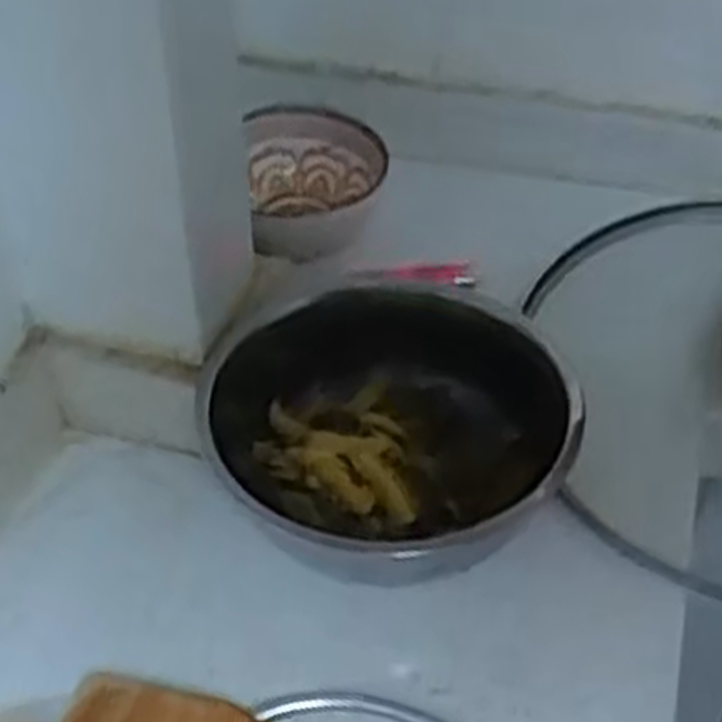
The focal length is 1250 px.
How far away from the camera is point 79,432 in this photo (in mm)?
675

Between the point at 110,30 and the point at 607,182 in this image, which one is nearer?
the point at 110,30

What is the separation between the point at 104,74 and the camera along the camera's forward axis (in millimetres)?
520

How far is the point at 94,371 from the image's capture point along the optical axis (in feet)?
2.105

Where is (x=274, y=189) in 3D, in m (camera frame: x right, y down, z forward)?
(-0.055, -0.109, 0.803)

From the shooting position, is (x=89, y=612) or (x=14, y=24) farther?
(x=89, y=612)

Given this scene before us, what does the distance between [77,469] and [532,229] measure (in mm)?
400

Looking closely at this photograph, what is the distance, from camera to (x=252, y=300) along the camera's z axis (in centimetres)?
65.8

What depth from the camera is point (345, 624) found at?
0.586 meters

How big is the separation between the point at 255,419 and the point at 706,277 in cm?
30.2

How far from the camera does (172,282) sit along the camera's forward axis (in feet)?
1.979

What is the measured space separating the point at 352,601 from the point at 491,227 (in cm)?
39.9

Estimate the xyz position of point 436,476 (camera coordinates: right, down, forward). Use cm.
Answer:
(3.8, 5.9, 63.9)

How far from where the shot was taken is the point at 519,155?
875mm

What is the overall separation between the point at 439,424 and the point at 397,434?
0.028 meters

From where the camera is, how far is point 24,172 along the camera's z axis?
57.0 centimetres

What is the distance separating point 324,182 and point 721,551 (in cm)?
34.6

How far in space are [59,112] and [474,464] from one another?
0.268 meters

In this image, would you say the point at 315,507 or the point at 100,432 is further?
the point at 100,432

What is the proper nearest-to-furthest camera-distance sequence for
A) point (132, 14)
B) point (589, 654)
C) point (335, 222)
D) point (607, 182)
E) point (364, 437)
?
point (132, 14) < point (589, 654) < point (364, 437) < point (335, 222) < point (607, 182)

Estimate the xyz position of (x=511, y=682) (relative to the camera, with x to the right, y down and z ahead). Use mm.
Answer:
(69, 147, 565)

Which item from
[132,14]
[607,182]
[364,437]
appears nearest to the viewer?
[132,14]

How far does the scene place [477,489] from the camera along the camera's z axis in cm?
64.1
